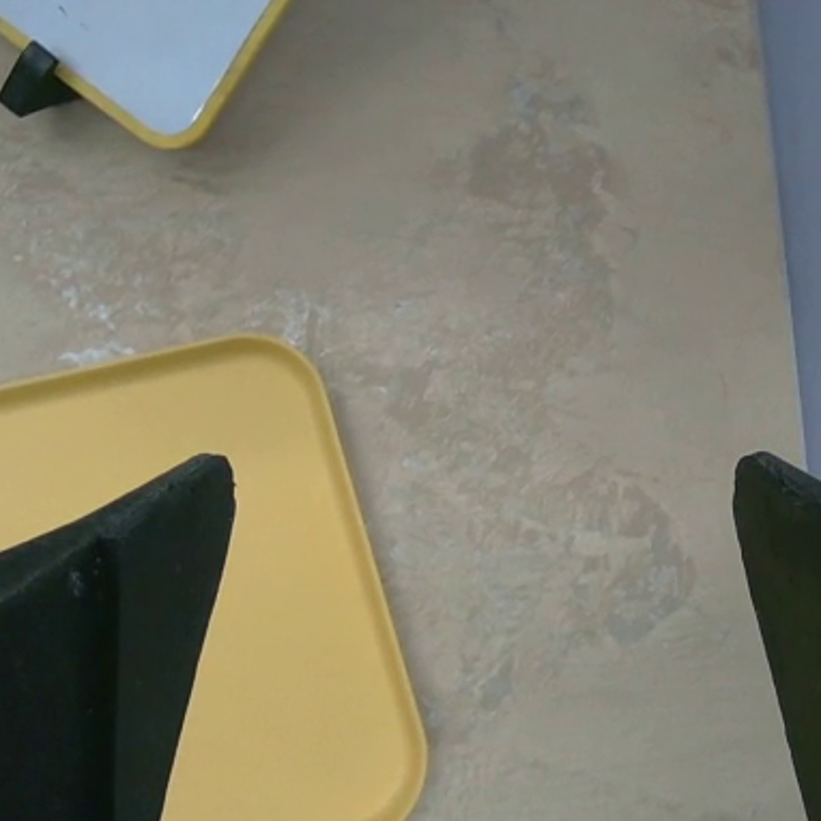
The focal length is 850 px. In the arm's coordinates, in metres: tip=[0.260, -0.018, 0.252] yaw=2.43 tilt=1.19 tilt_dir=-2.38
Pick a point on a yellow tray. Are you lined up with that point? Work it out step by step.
Yellow tray: pixel (299, 766)
Going straight down, the gripper lands at: (348, 566)
Gap right in the picture ≈ -0.017 m
Gap up in the picture ≈ -0.082 m
Picture right, in the arm's axes = (cos(yaw), sin(yaw)) = (cos(2.43), sin(2.43)) = (-0.757, 0.653)
Picture up, in the arm's axes = (-sin(yaw), cos(yaw)) = (-0.653, -0.757)
Move = gap right × picture right + gap up × picture up = -0.017 × (-0.757, 0.653) + (-0.082) × (-0.653, -0.757) = (0.066, 0.051) m
Goal = tip + move = (0.260, -0.018) + (0.066, 0.051) = (0.326, 0.033) m
Length of the move = √(0.066² + 0.051²) = 0.083 m
Lined up (within 0.02 m)? 0.083 ≥ 0.02, so no
